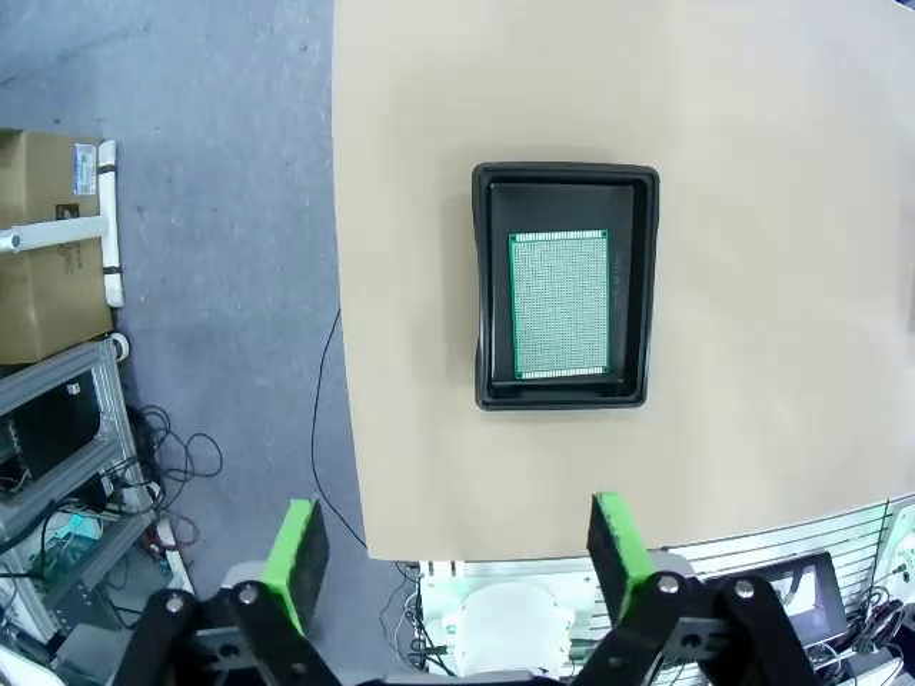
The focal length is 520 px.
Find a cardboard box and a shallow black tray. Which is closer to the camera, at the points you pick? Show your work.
Cardboard box: at (52, 286), depth ≈ 102.6 cm
Shallow black tray: at (519, 196), depth ≈ 38.4 cm
Depths: 38.4 < 102.6
Closer: shallow black tray
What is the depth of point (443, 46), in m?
0.355
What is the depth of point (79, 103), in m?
1.126
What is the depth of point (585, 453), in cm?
44.6
